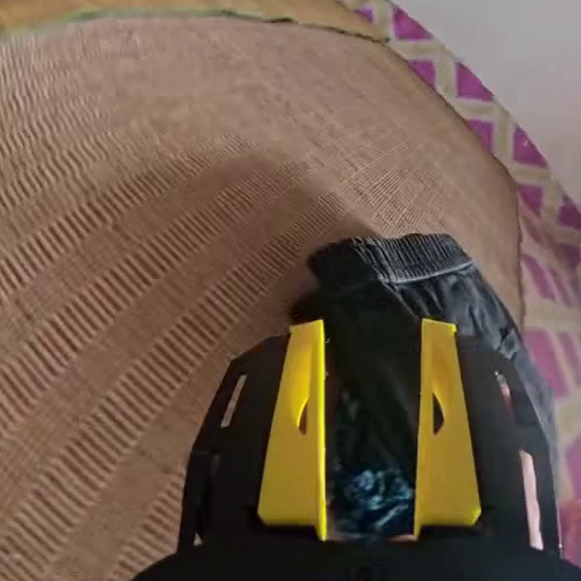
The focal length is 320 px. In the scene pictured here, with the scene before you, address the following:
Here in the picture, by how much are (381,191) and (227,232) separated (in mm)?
286

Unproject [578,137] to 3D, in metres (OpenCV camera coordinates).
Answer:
(1.105, -0.680, 0.909)

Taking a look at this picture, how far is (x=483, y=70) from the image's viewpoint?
1.013 metres

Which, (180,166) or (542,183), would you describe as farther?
(542,183)

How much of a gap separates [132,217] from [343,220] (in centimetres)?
24.3

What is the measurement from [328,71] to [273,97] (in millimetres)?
269

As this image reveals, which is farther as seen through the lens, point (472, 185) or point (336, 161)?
point (472, 185)

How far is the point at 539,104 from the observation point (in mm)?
948

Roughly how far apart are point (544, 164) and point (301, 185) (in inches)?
50.82

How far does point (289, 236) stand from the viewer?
344 mm

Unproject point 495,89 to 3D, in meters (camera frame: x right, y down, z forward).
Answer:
(0.766, -0.856, 1.025)

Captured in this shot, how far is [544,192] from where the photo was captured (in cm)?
110.8

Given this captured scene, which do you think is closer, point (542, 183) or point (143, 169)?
point (143, 169)

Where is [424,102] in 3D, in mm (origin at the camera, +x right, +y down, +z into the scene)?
(400, -633, 926)

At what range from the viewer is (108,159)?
284mm

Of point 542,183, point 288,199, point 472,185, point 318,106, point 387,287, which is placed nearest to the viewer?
point 387,287

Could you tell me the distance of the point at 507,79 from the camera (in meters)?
0.974

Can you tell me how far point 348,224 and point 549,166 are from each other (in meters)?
1.267

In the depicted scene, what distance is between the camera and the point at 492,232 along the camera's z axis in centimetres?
68.2

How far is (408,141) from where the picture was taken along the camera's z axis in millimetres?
665

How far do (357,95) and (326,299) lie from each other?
59.0 centimetres

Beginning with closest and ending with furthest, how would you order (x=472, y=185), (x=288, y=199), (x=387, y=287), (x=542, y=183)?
(x=387, y=287) → (x=288, y=199) → (x=472, y=185) → (x=542, y=183)

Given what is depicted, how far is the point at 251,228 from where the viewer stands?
0.324 m
